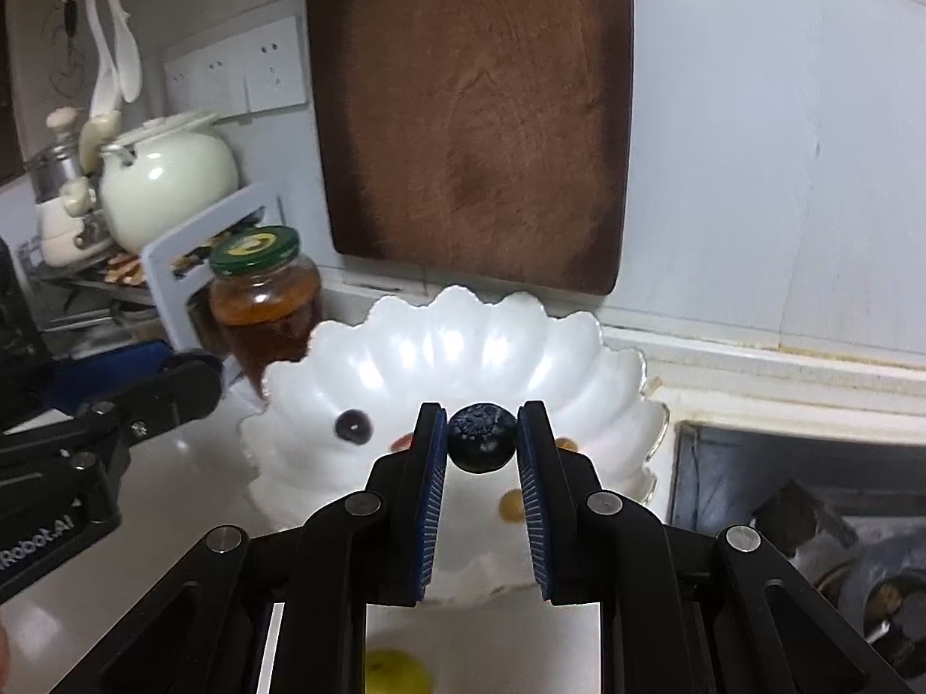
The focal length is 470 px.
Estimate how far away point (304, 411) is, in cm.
33.2
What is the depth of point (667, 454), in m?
0.319
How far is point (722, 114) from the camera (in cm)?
28.1
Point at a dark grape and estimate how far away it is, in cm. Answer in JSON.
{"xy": [354, 426], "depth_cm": 33.2}
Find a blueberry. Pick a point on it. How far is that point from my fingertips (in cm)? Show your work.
Where the fingertips would meet: pixel (484, 418), depth ≈ 12.9 cm
Blueberry: pixel (483, 439), depth ≈ 12.1 cm
Forward = object depth − fingertip depth = 12.1 − 12.9 = -0.8 cm
Right of the fingertips ≈ 0.0 cm
Down from the fingertips ≈ 0.4 cm
Straight-line distance = √(forward² + right² + down²) = √((-0.8)² + 0.0² + 0.4²) = 0.9 cm
